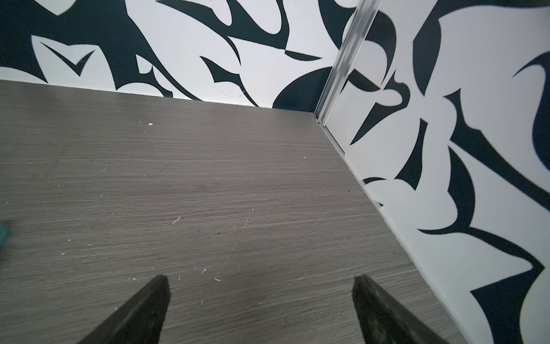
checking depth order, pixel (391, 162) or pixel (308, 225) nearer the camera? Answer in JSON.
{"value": "pixel (308, 225)"}
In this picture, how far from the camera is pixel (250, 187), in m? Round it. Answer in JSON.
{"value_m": 0.32}
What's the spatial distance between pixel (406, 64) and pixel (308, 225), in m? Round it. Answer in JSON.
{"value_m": 0.34}
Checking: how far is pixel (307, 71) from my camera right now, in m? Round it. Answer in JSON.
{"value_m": 0.51}
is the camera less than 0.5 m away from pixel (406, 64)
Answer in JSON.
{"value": true}
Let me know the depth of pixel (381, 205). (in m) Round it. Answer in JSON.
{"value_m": 0.41}
